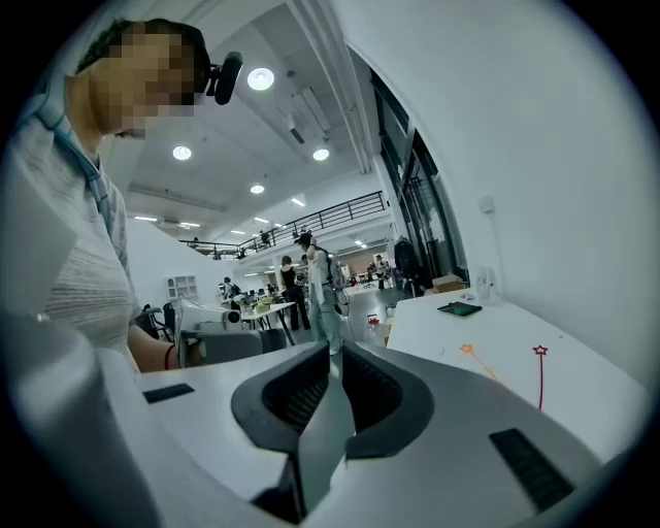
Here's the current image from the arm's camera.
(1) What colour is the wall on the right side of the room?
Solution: The wall on the right is white.
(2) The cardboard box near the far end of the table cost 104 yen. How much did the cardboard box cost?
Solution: 104 yen.
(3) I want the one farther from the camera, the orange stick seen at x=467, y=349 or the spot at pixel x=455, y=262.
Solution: spot at pixel x=455, y=262
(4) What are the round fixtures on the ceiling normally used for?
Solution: They are normally used to light up the room.
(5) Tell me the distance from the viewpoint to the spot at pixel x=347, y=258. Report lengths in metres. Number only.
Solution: 5.87
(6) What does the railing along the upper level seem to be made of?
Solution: The railing seems to be made of metal.
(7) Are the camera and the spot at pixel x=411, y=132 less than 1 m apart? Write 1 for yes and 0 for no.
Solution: 0
